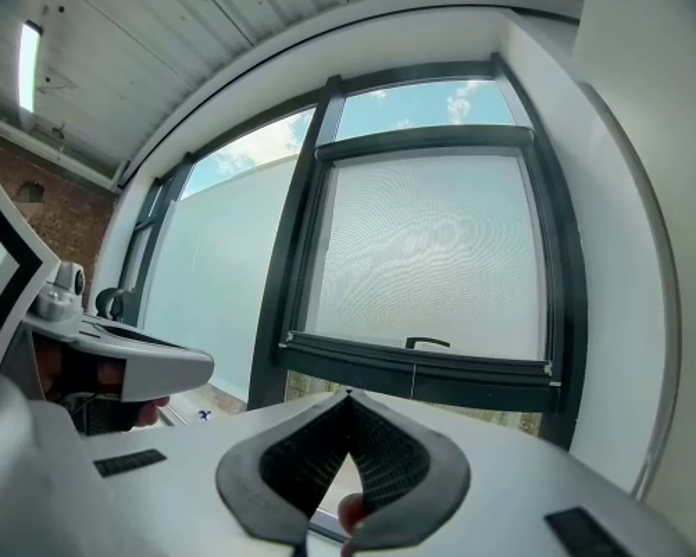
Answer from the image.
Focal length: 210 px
**Find out if point (360, 206) is farther than 100 cm from the camera
Return a boolean.**
false

**is point (442, 377) behind the handle at pixel (417, 339) depth-wise
Return a boolean.**
false

**what is distance of point (485, 366) to the camera
Report lengths in centimetres. Leave out the unit.**
45.3

**Find the distance between point (245, 109) and the handle at pixel (417, 339). Report lengths in centimetres. Leave out the unit.**
188.0

**Say the depth of point (245, 341). Report lengths in centimetres. Leave out the unit.**
83.4

**In terms of distance to the camera, which is greater: point (245, 109) or point (281, 331)?**
point (245, 109)

**Point (478, 414) is how far from the camera? Report lengths in centimetres. Leave out the unit.**
49.8

